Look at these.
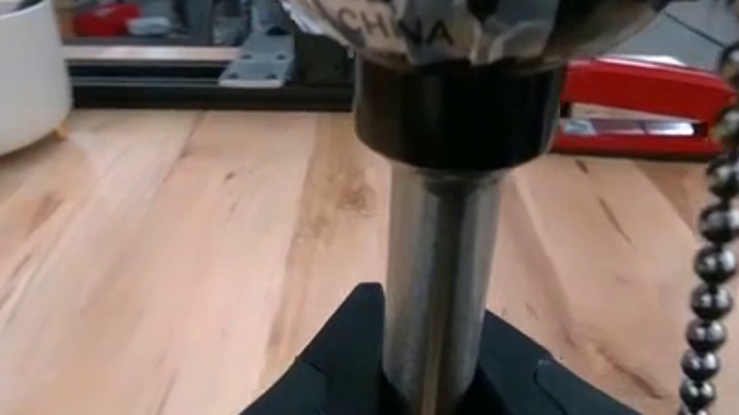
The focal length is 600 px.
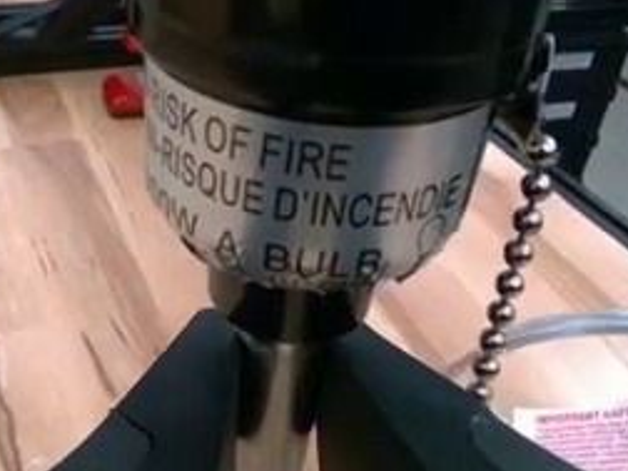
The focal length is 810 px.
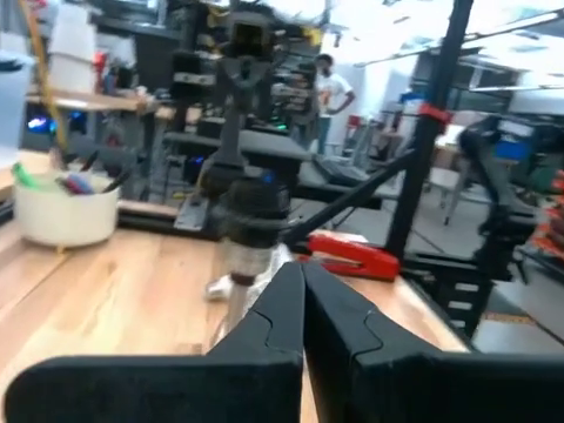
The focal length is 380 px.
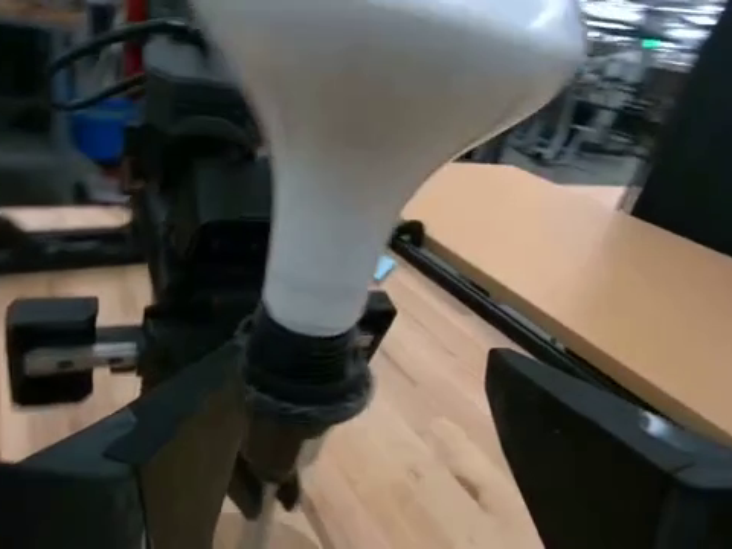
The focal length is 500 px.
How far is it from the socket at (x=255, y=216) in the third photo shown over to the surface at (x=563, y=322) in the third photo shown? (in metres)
3.457 m

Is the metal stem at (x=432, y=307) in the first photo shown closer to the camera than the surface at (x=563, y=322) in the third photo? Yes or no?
Yes

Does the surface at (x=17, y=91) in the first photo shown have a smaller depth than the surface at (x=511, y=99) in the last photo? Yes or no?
No

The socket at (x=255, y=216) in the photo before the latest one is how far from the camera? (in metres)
0.249 m

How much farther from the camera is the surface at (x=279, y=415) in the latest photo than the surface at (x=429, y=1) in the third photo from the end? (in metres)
0.093 m

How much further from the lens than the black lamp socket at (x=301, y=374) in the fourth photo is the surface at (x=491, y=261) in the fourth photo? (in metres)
0.654 m

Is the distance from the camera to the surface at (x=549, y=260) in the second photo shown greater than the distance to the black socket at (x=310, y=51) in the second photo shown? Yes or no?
Yes

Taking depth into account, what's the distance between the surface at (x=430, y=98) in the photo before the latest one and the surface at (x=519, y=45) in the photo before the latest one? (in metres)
5.267 m

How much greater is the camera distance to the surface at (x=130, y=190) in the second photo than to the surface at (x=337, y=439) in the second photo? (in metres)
0.256 m

